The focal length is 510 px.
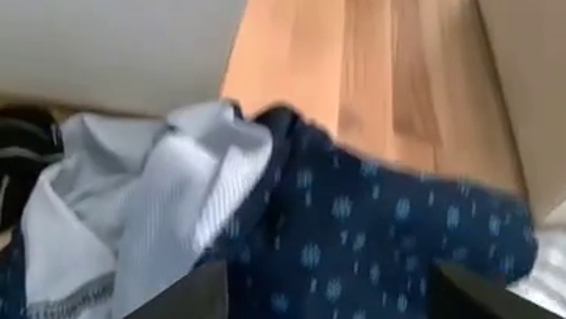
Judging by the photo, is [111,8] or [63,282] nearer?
[63,282]

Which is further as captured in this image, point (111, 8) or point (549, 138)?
point (549, 138)

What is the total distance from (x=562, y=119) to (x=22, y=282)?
334 mm

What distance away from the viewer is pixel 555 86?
0.355 m

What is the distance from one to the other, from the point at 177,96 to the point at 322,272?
191 millimetres

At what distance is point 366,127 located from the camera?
384 millimetres

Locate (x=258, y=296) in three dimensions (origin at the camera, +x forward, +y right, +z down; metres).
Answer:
(0.152, -0.007, 0.042)

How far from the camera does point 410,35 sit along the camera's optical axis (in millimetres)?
461

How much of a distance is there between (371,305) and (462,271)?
0.226 ft

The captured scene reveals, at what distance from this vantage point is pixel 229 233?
0.504 ft

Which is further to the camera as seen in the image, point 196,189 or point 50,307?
point 50,307

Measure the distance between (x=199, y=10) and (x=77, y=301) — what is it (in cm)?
15.0

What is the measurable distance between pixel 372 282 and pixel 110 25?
19.2cm

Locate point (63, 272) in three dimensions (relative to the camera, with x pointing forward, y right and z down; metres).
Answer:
(0.210, -0.093, 0.048)

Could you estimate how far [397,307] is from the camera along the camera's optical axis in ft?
0.534

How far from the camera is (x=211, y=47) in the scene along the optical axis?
28.1 centimetres

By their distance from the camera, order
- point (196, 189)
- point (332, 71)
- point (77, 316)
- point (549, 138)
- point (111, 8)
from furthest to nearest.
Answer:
point (332, 71) → point (549, 138) → point (111, 8) → point (77, 316) → point (196, 189)

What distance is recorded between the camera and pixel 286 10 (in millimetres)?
441

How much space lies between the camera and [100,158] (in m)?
0.255

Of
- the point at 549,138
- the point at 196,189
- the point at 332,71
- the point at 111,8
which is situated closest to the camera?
the point at 196,189

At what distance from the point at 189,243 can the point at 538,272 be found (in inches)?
9.81

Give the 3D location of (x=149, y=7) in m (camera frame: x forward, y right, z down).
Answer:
(0.257, -0.067, -0.076)

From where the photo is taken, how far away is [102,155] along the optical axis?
10.01 inches
